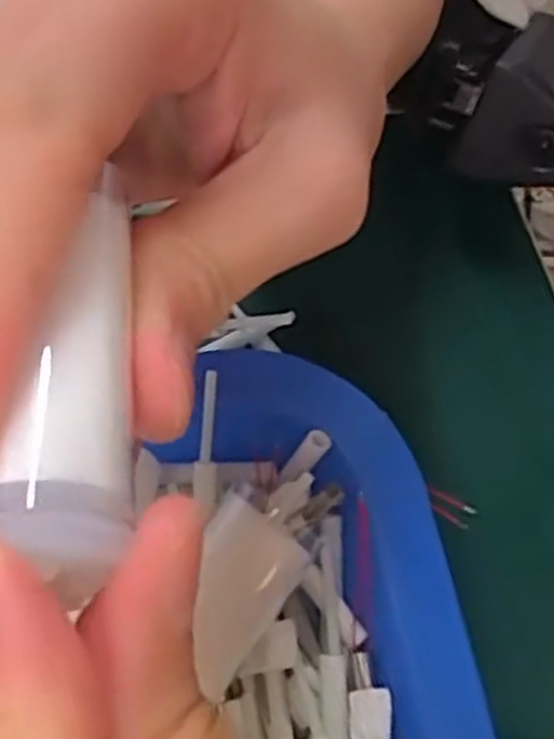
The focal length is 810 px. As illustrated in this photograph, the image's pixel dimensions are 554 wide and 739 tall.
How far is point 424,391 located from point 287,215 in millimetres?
104

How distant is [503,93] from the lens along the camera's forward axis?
201 millimetres

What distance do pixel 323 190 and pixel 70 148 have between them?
0.050 m

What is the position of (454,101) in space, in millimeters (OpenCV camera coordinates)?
(49, -74, 221)

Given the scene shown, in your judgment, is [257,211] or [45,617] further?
[257,211]

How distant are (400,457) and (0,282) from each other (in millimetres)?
119

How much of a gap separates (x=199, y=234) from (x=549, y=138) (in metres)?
0.121

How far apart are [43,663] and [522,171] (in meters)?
0.174

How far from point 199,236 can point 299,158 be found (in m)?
0.023

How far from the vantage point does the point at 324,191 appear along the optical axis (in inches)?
5.11

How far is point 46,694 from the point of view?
7.6 cm

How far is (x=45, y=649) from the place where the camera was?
7.7 cm

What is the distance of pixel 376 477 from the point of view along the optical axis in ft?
0.609

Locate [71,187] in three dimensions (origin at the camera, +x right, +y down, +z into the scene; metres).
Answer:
(-0.024, -0.022, 0.092)

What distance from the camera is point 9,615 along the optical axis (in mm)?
78

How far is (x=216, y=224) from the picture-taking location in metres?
0.122

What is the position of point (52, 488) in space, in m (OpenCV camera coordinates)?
(-0.024, 0.012, 0.087)

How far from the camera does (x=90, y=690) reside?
0.078 metres

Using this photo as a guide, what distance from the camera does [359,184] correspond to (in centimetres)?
13.3
